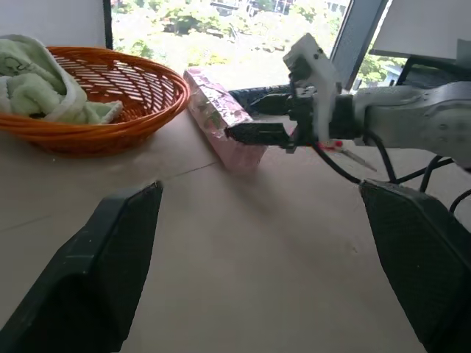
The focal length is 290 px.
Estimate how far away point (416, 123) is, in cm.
26.8
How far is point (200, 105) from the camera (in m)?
0.48
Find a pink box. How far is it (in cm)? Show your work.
Location: (221, 125)
Edges: (202, 131), (241, 107)
Apparent size = √((241 - 202)² + (131 - 107)²) = 46 px
True size ≈ 7.1 cm
Depth = focal length · true size / apparent size = 290 · 7.1 / 46 = 44.8 cm
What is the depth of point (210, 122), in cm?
44.5
